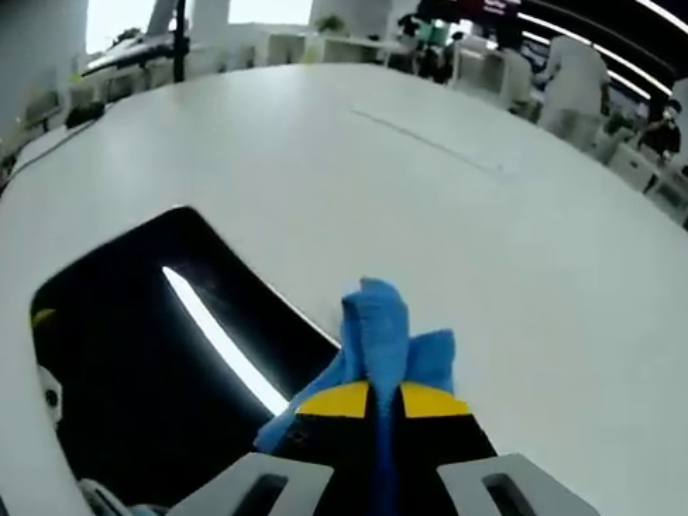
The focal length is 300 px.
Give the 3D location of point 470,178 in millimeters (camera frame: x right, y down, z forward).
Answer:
(148, -94, 320)

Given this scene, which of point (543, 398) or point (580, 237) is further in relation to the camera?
point (580, 237)

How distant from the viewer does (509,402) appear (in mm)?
130

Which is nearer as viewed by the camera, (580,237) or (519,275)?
(519,275)

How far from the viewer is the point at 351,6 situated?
437.5 centimetres

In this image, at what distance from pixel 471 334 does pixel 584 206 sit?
359 mm

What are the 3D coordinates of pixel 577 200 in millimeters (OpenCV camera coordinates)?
(356, -87, 349)

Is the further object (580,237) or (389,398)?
(580,237)

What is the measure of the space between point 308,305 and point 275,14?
5605 millimetres

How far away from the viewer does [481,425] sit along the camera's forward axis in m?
0.121

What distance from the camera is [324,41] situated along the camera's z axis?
3071 mm

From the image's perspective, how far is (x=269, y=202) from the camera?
23.2 cm

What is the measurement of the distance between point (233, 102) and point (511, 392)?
0.536 metres

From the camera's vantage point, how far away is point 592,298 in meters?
0.197

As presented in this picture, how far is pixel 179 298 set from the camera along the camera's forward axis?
0.150 metres

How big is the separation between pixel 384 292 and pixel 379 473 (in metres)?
0.077

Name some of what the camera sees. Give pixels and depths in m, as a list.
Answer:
- white table (465, 216): 0.256 m
- blue cleaning cloth (378, 334): 0.115 m

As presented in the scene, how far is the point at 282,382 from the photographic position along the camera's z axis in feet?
0.413
